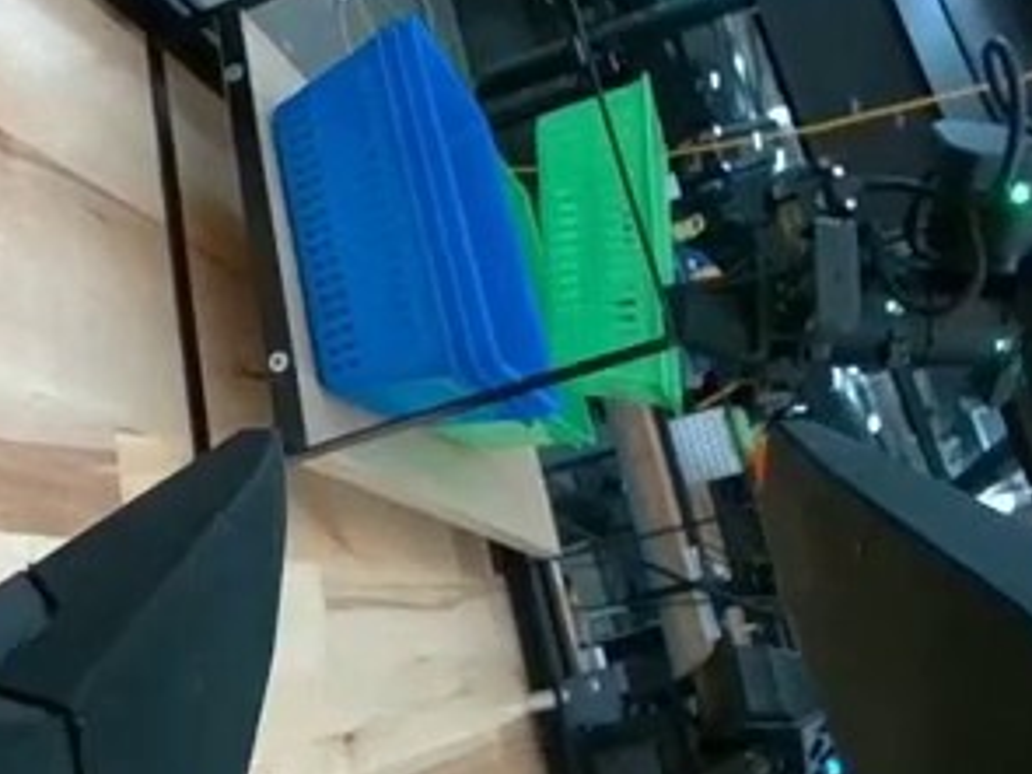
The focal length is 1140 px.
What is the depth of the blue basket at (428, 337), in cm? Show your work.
Real size ~ 14.0 cm
Edge pixels: (351, 56), (446, 400)
Size in pixels = sqrt((446 - 351)**2 + (400 - 56)**2) = 357 px
Distance = focal length * real size / size in pixels = 1140 * 14.0 / 357 = 44.7 cm
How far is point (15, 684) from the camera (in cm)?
6.0
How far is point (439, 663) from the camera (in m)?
0.610
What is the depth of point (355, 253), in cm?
43.4
